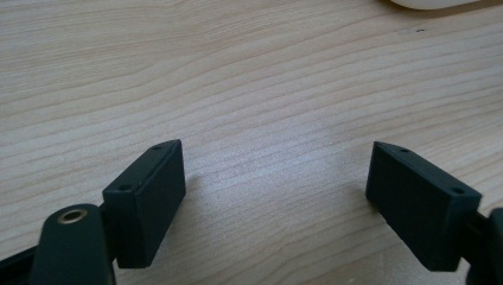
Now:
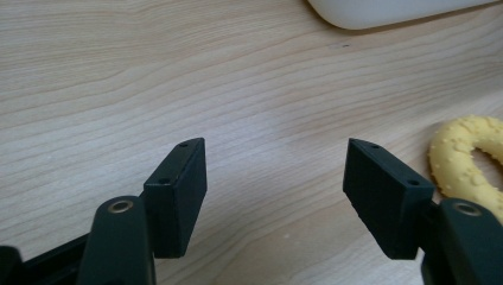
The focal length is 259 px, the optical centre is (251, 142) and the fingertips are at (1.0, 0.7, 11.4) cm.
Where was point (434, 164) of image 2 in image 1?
out of view
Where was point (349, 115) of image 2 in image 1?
[432, 114]
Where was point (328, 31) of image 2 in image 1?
[395, 15]
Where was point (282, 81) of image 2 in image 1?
[339, 73]
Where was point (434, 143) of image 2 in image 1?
out of view
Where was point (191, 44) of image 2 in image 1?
[229, 35]
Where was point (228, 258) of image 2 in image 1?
out of view
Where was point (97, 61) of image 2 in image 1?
[125, 55]
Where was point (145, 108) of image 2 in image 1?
[171, 105]
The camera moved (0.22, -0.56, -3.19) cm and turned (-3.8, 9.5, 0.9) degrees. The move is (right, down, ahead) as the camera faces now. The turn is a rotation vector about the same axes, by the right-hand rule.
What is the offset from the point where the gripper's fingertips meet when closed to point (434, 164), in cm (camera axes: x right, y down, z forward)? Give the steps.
Match in image 1: out of view, so can't triangulate
Estimated depth ≈ 14.7 cm
Right of the camera = (x - centre x) × depth / focal length = (434 - 251) × 14.7 / 259 = 10.4 cm
Down from the camera = (y - centre y) × depth / focal length = (164 - 142) × 14.7 / 259 = 1.2 cm
From the fingertips = (right, down, depth) - fingertips = (10.4, 1.2, 14.7) - (1.0, 0.7, 11.4) = (9.4, 0.5, 3.3) cm
Between the fingers? no
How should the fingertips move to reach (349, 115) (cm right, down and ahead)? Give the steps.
Match in image 1: (432, 114)
Lens distortion: small
Corrected for the turn = (432, 114) rotated by (3.8, -9.5, -0.9) degrees = (375, 98)
Shift in x = 375 - 349 = 26 px
Pixels from centre = 375 - 251 = 124 px
Depth = (focal length × move right - pixels from centre × move ahead) / shift = (259 × 0.22 - 124 × (-3.19)) / 26 = (56.98 - (-395.56)) / 26 = 452.54 / 26 = 17.4 cm
Right of the camera = (x - centre x) × depth / focal length = (349 - 251) × 17.4 / 259 = 6.6 cm
Down from the camera = (y - centre y) × depth / focal length = (115 - 142) × 17.4 / 259 = -1.8 cm
From the fingertips = (right, down, depth) - fingertips = (6.6, -1.8, 17.4) - (1.0, 0.7, 11.4) = (5.6, -2.5, 6.0) cm
Between the fingers? no
